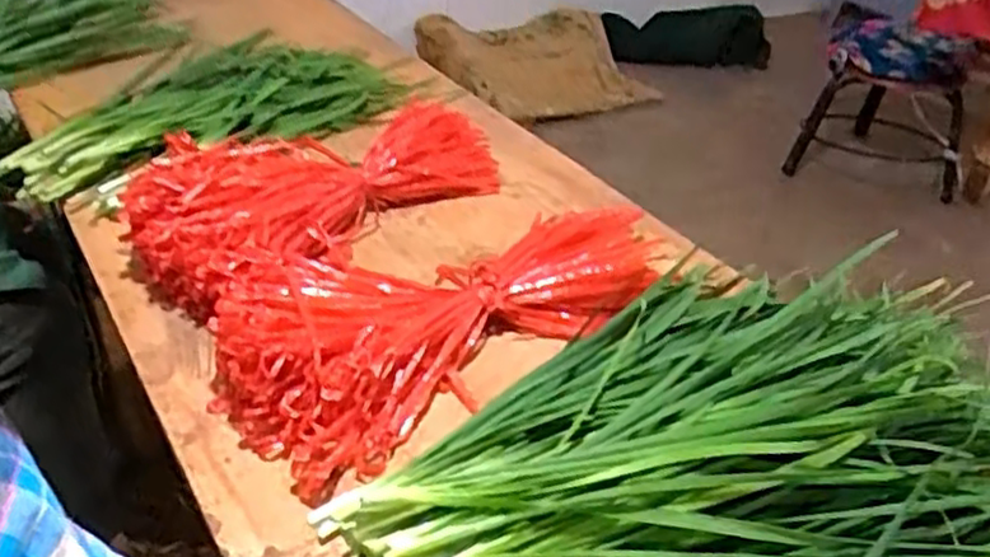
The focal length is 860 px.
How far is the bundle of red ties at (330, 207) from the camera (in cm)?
75.5
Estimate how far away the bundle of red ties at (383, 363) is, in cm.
64.9
